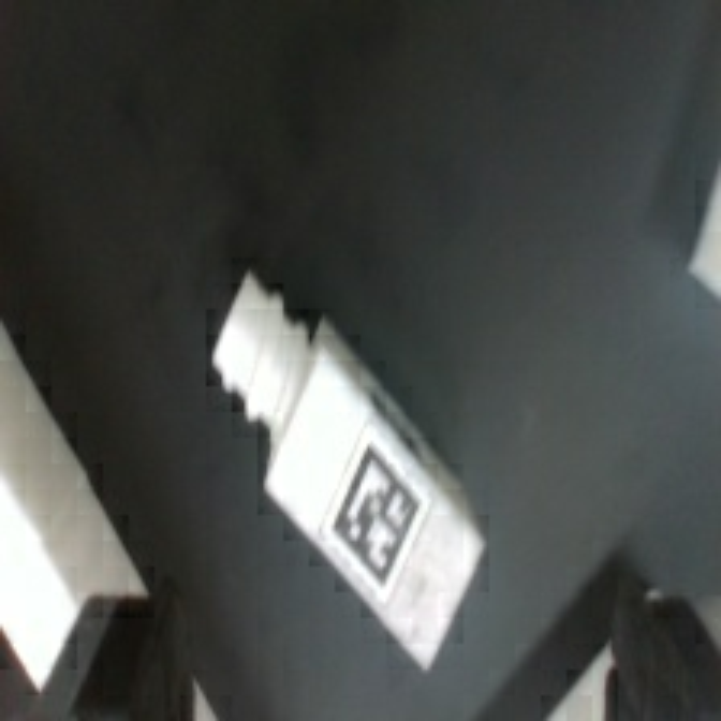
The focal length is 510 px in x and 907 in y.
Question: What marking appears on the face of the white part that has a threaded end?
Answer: It bears a square black-and-white fiducial marker resembling a small QR code.

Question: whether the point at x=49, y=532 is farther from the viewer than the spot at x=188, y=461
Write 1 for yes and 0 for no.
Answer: 0

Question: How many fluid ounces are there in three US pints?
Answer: Three US pints contain 48 US fluid ounces.

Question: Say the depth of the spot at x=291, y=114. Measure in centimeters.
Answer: 16.8

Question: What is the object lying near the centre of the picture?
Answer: It is a white, block-shaped part with a narrower threaded end.

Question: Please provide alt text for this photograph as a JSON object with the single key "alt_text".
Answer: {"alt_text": "A white block-shaped part with a ridged, threaded end and a square black-and-white marker, lying on a dark grey surface."}

